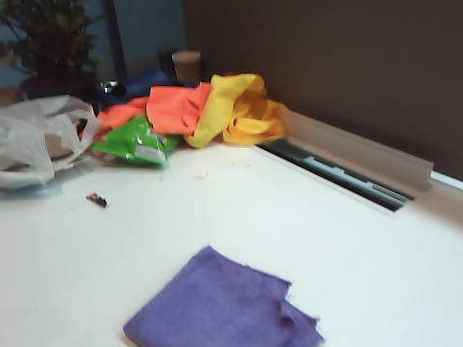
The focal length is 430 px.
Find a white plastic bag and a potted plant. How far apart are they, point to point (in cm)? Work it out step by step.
White plastic bag: at (23, 140), depth ≈ 70.7 cm
Potted plant: at (47, 40), depth ≈ 84.0 cm
Difference in the image plane ≈ 21.1 cm
Depth difference = 84.0 - 70.7 = 13.3 cm
Distance = √(difference in the image plane² + depth difference²) = √(21.1² + 13.3²) = 24.9 cm
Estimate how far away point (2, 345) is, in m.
0.47
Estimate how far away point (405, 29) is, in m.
0.68
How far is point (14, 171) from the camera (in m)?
0.71
